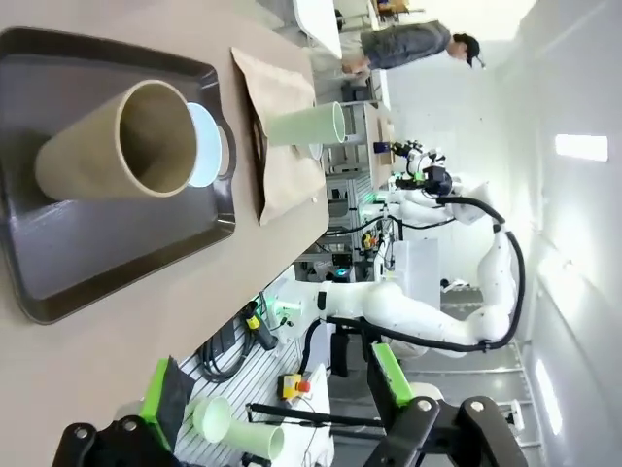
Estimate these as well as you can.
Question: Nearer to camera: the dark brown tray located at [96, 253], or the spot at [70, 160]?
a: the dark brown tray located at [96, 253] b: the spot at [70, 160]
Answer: b

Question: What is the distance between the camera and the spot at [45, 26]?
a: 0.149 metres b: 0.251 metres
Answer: b

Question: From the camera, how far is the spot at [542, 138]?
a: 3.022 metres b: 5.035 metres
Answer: a

